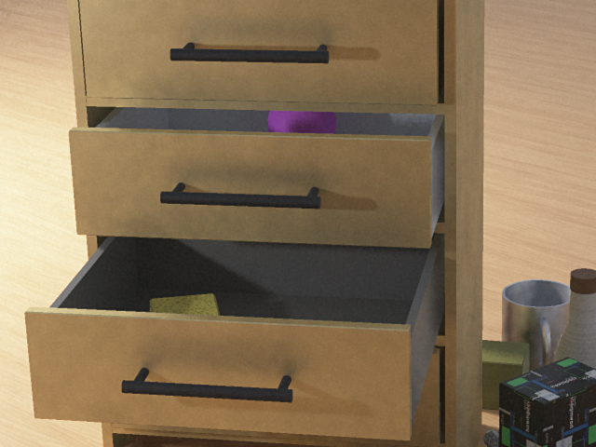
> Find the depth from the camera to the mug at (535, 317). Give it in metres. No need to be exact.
2.0 metres.
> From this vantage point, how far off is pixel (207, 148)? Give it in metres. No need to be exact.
1.5 metres.
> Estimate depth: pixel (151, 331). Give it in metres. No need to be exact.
1.4 metres.
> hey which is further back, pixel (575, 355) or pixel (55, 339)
Pixel (575, 355).
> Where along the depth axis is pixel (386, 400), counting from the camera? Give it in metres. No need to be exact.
1.4 metres.
